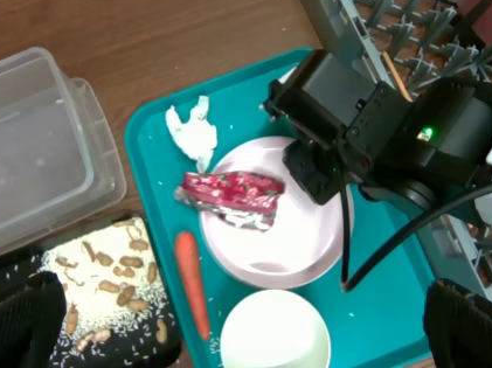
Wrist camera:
Which way the black tray at (157,338) moves to reach the small plate at (279,245), left or right in the image: right.
Carrying the white bowl at (274,333) to the teal tray at (151,181) means a horizontal move to the left in the frame.
In this shot, the vertical image direction of the red wrapper with respect to the white bowl at (274,333) is up.
The horizontal direction the teal tray at (151,181) must move in the image to reach the red wrapper is right.
